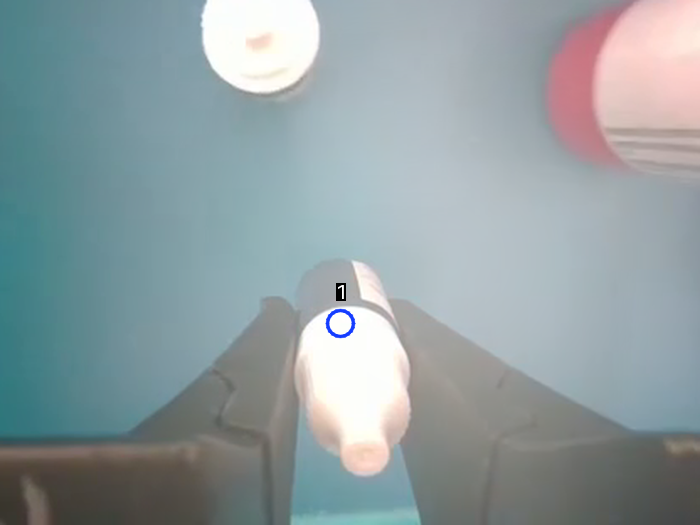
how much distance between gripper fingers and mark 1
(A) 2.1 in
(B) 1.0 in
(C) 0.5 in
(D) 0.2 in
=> (B)
